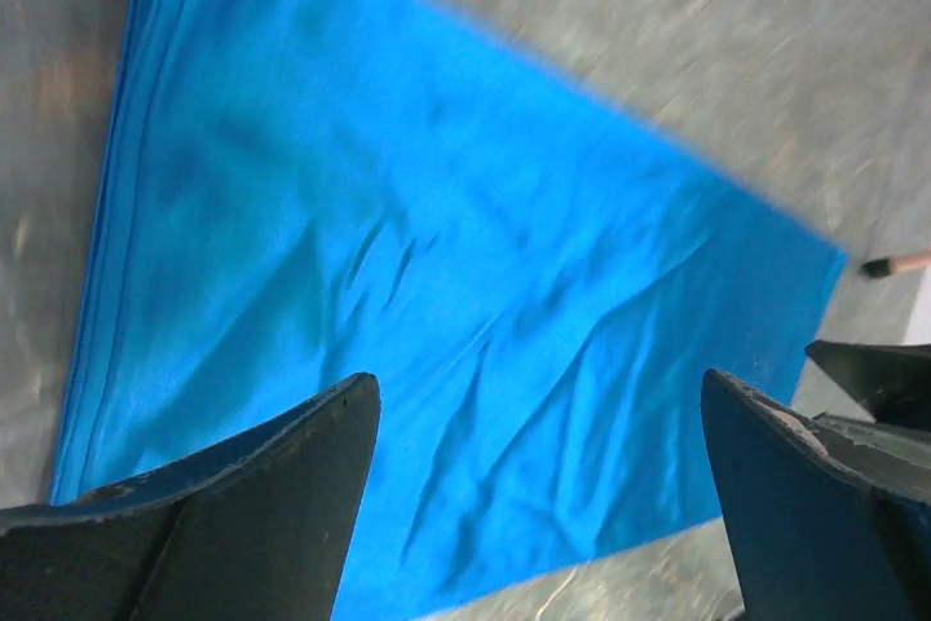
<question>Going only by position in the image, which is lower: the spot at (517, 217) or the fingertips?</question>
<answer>the fingertips</answer>
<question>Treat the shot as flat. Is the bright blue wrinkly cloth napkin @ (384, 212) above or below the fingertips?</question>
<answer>above</answer>
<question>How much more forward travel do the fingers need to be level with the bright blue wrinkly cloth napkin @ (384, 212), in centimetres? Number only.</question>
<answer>6.6</answer>
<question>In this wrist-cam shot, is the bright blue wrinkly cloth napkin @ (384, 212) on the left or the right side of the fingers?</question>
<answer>left</answer>
